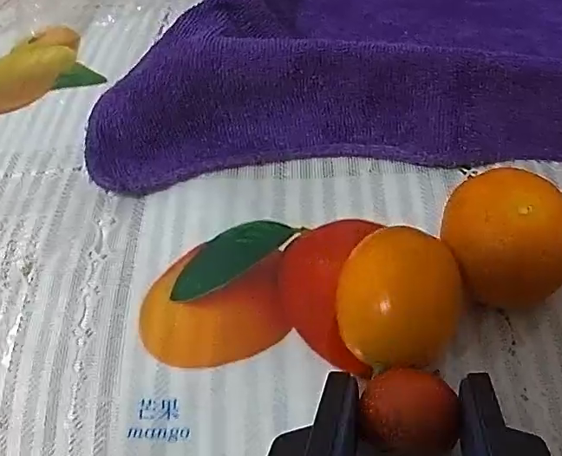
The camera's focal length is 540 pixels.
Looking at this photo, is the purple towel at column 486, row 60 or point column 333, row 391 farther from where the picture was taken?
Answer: purple towel at column 486, row 60
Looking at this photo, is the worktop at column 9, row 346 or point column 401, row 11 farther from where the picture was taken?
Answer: point column 401, row 11
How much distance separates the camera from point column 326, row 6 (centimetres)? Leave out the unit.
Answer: 23.8
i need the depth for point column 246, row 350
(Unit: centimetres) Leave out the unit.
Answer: 13.9
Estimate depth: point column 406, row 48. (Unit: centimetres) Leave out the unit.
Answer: 15.6
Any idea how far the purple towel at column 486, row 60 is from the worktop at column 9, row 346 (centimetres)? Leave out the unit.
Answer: 17.1
